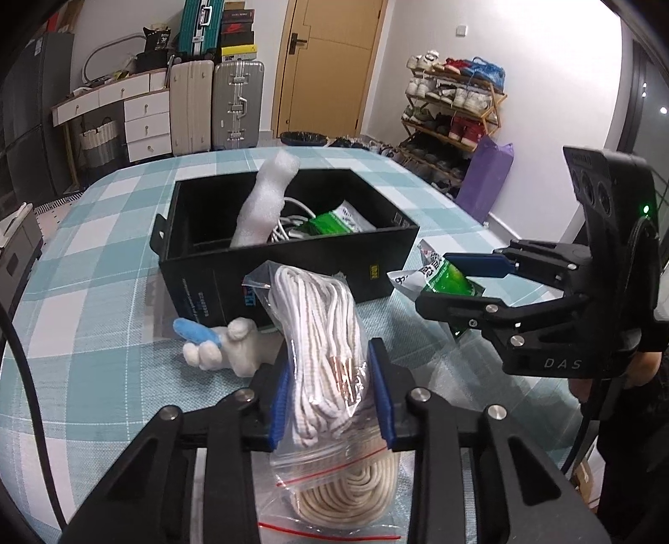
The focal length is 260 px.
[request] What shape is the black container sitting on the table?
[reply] It is a rectangular box with an open top.
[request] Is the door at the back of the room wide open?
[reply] No, it's closed.
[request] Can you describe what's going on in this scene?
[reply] Black robotic grippers are working over a table with a checked cloth, and one holds clear bags of bundled white cord. A black container, a small plush toy and green packets are also on the table. Suitcases, a door and a rack of shoes are in the background.
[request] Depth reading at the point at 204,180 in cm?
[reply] About 20.1 centimetres
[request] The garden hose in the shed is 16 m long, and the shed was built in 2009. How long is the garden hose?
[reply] The garden hose is 16 m long.
